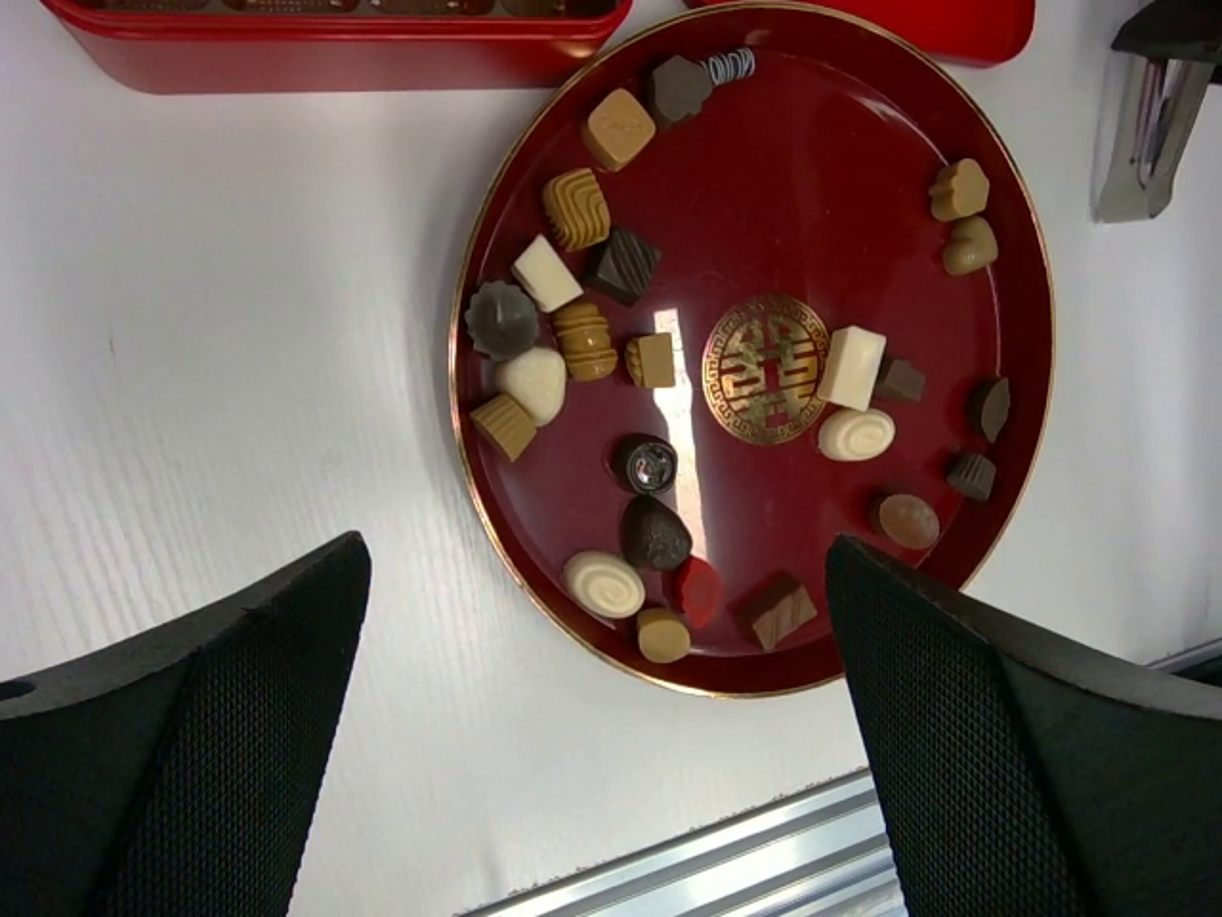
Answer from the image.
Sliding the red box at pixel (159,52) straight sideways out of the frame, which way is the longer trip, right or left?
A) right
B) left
A
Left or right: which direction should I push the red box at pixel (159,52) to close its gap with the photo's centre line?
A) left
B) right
B
